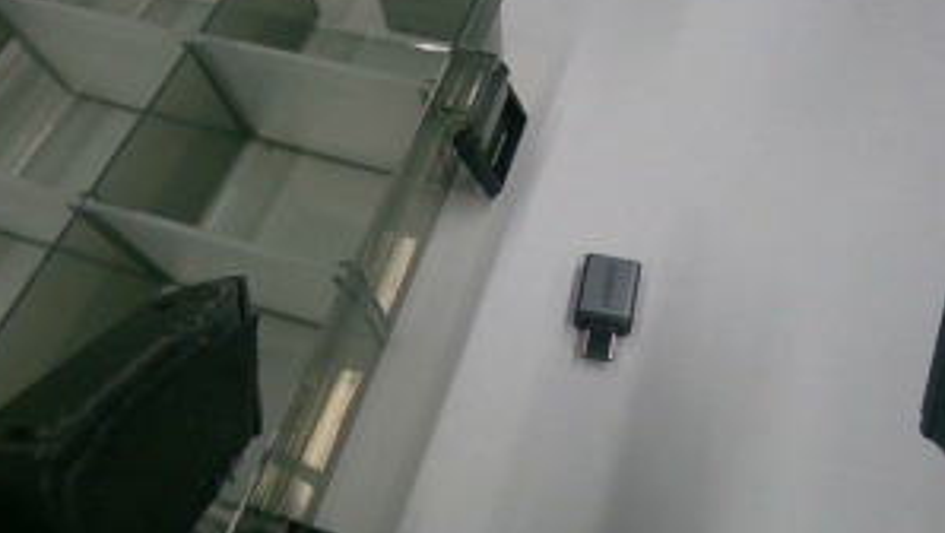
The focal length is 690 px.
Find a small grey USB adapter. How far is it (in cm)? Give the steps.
Pixel: (610, 274)
Endpoints: (596, 359), (613, 259)
Size in the image = √((613 − 596)² + (359 − 259)²) = 101 px
True size ≈ 2.6 cm
Distance from the camera = focal length × true size / size in the image = 690 × 2.6 / 101 = 17.8 cm
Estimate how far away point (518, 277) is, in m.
0.184
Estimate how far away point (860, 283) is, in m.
0.181
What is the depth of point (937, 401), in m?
0.087
